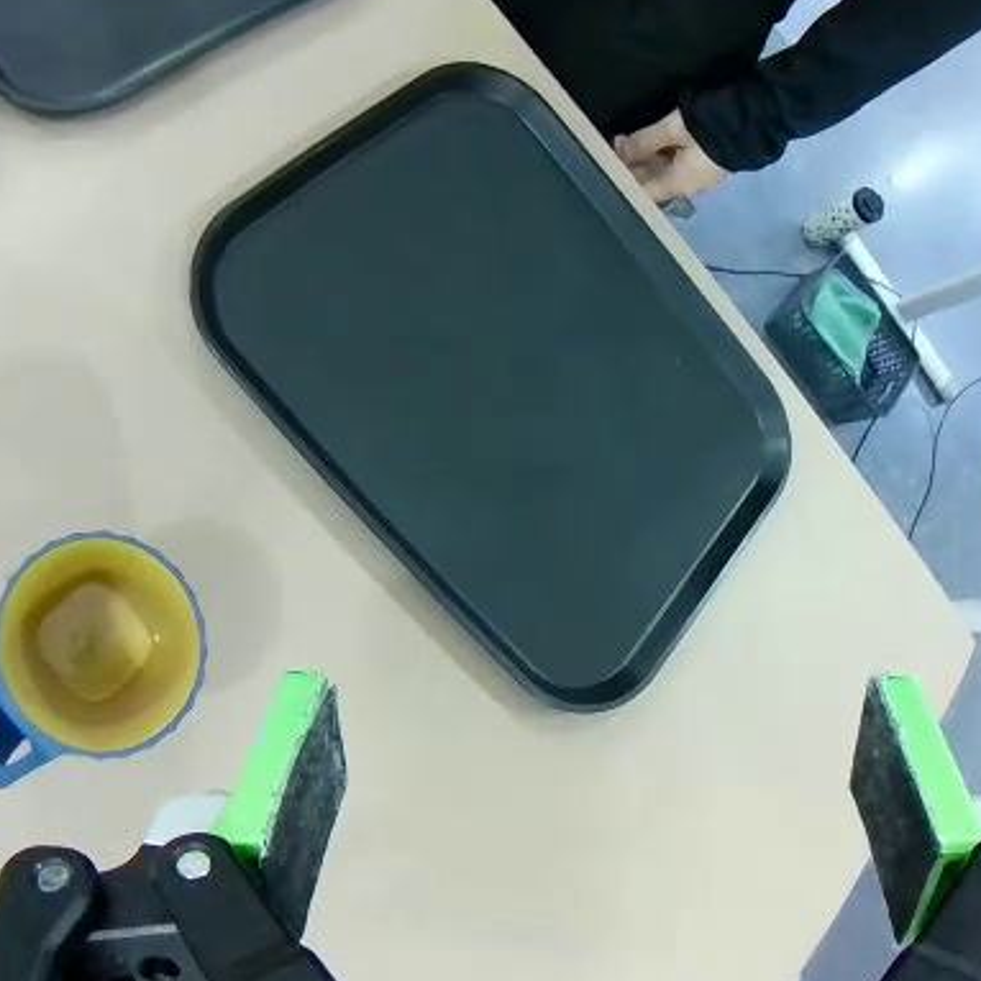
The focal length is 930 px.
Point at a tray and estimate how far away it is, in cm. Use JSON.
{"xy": [449, 308], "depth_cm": 51.0}
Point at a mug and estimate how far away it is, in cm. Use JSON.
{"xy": [96, 636], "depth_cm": 33.8}
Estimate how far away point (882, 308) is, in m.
1.988
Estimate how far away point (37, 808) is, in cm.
34.8
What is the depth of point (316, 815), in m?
0.116
